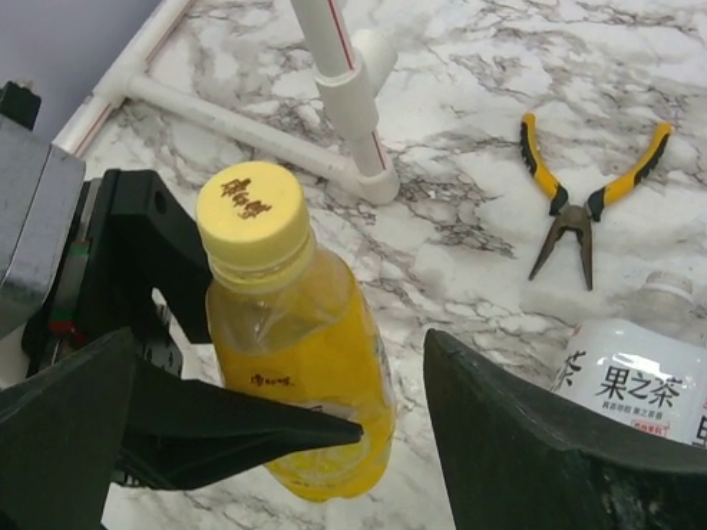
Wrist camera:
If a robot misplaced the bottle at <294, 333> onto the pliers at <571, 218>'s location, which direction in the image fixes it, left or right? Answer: left
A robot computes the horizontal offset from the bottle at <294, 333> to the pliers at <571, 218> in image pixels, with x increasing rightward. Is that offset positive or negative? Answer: positive
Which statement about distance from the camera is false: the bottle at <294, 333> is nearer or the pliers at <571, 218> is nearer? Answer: the pliers is nearer
